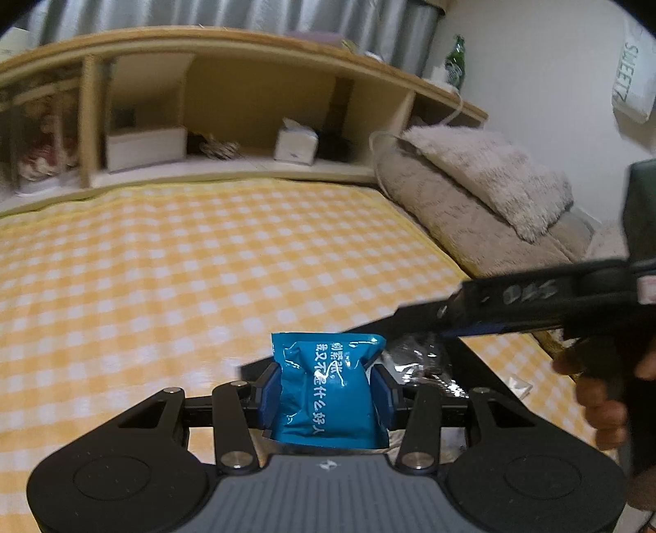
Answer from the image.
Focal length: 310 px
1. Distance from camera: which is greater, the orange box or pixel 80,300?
I can't answer that: there isn't an orange box in the photo.
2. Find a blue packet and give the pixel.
328,390
